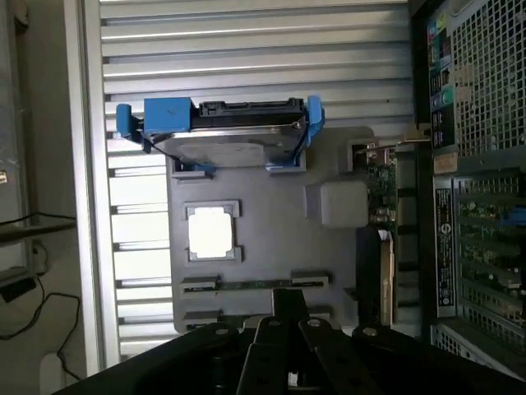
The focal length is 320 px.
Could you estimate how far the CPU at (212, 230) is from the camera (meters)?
Its depth is about 0.322m.
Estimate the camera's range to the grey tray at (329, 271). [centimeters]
Close to 33.4cm.
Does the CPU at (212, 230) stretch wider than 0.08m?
No
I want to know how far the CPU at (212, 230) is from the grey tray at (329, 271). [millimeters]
approx 127mm
